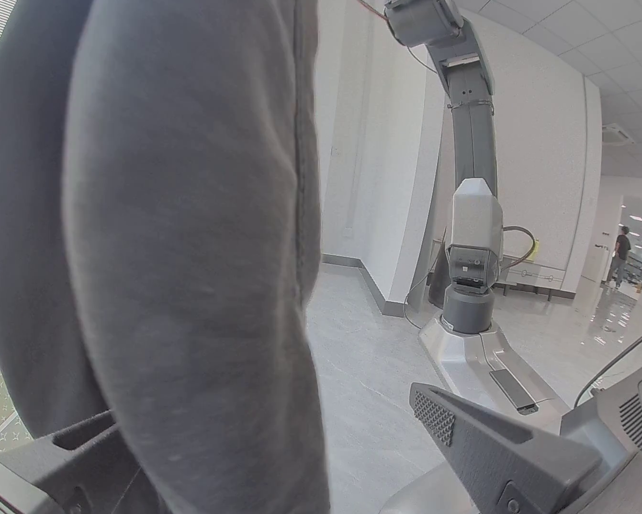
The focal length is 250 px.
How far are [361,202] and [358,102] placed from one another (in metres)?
0.89

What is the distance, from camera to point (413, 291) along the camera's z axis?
1489mm

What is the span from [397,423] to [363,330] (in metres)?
0.59

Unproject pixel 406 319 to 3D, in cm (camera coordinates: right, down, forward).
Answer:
(52.5, 37.7, 147.2)

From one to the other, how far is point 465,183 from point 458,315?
20.2 centimetres

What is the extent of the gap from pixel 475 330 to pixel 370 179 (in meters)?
1.98

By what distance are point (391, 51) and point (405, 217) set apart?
1.71m

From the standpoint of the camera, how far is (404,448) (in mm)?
618

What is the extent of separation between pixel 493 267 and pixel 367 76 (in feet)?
7.50

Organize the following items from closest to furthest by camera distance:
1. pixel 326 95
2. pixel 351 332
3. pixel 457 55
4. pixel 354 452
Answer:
pixel 457 55, pixel 354 452, pixel 351 332, pixel 326 95

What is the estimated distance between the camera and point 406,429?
68.6 centimetres

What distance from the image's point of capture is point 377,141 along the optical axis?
2.08 metres

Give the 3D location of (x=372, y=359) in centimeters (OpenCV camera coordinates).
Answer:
(22.8, 44.1, 103.5)

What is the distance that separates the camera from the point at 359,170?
2.15m

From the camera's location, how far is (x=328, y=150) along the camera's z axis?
1.88 meters

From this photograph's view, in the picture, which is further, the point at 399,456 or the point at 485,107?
the point at 399,456

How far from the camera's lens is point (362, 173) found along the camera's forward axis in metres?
2.16

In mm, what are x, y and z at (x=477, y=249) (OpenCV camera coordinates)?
(226, -12, 335)

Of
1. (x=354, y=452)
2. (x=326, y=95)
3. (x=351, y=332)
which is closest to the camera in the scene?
(x=354, y=452)

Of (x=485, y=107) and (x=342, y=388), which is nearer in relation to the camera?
(x=485, y=107)

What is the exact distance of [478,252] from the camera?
0.34 metres

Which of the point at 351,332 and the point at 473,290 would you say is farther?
the point at 351,332

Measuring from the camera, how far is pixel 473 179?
13.25 inches
